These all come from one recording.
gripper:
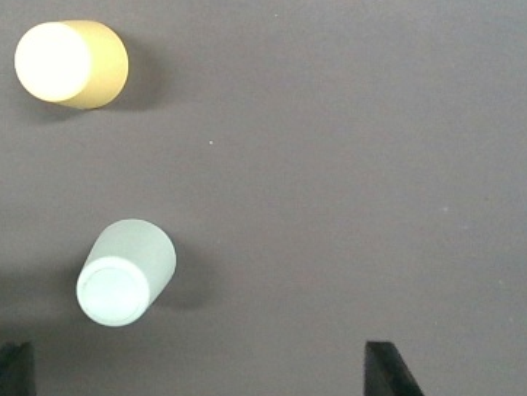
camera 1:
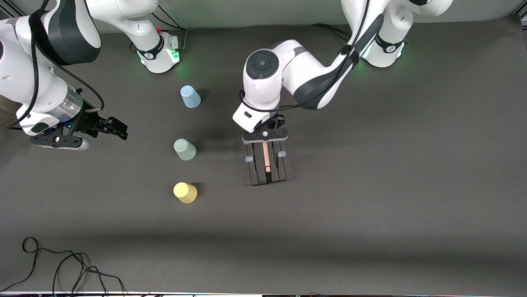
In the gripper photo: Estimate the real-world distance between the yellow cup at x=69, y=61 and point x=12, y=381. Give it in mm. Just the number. 303
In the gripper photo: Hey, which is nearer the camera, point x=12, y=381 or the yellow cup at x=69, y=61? point x=12, y=381
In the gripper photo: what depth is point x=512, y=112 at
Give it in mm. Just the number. 498
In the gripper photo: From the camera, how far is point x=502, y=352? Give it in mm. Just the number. 547
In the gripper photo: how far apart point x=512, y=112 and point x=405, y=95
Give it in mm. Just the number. 94
